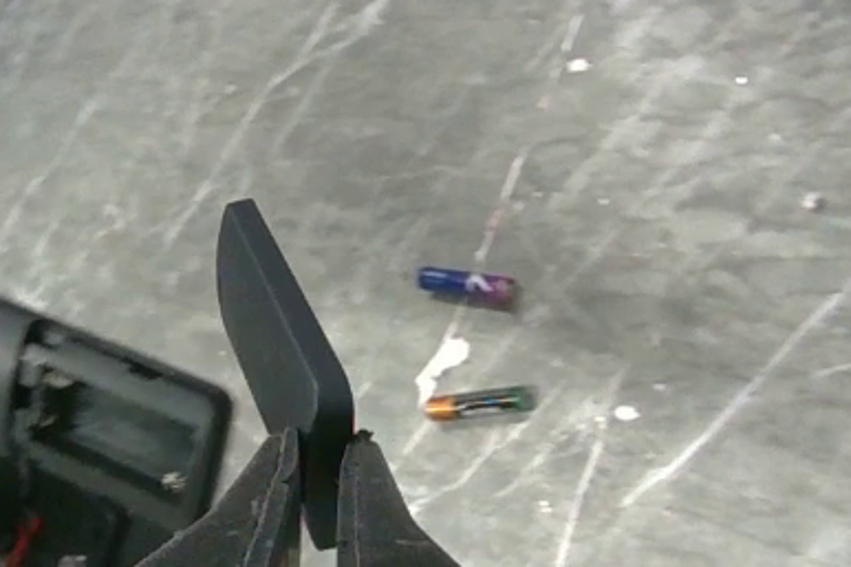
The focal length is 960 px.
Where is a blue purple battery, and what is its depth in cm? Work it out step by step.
Position in the image: (488, 287)
Opposite edges: (416, 278), (517, 293)
Span in the image = √((517 − 416)² + (293 − 278)²) = 102 px
Real span ≈ 4.4 cm
Distance = focal length × real span / span in the image = 960 × 4.4 / 102 = 41.4 cm
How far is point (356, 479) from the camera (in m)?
0.12
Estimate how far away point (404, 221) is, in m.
0.42
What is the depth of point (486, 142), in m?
0.41
